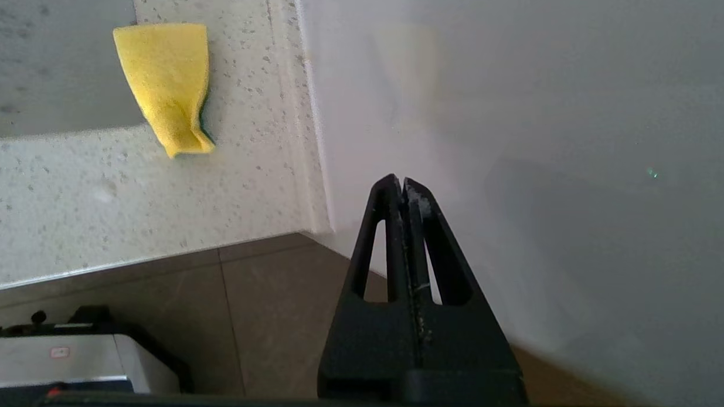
Prompt: Compared with the surface at x=295, y=387, is the surface at x=144, y=380 farther from the camera?
Response: Nope.

Prompt: Checking: how far is the surface at x=264, y=316 from my camera right now in metres?
Response: Around 1.227 m.

Prompt: I'd like the distance from the camera to the surface at x=239, y=265. Report lengths in metres.
Response: Around 1.267 m.

Prompt: what depth is the surface at x=135, y=9 at
Report lengths in metres.
Response: Around 0.288 m.

Prompt: How far is the surface at x=125, y=13 from me, looking through this camera in metres?
Response: Around 0.286 m.

Prompt: How far from the camera would you say the surface at x=202, y=186 is in metres?
Response: Around 0.298 m.

